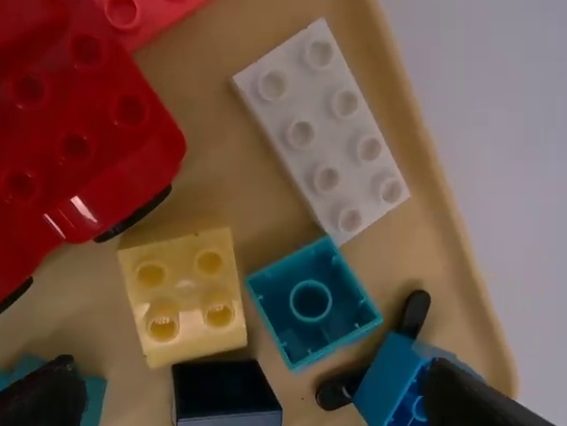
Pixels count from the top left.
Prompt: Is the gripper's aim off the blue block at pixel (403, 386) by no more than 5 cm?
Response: No.

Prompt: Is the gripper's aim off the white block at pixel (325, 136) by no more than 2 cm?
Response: No.

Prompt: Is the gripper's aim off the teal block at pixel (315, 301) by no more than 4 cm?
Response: Yes.

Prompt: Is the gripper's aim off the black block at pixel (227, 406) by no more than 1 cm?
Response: No.

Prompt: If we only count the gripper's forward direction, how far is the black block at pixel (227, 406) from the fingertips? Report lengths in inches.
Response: 0.8 in.

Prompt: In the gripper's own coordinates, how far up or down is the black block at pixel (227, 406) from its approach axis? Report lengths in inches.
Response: Down 1.2 in.

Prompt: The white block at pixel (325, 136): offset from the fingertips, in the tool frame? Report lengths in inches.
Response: Right 0.9 in; up 1.7 in; forward 2.3 in.

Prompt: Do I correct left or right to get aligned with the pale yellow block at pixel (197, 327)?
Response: Left.

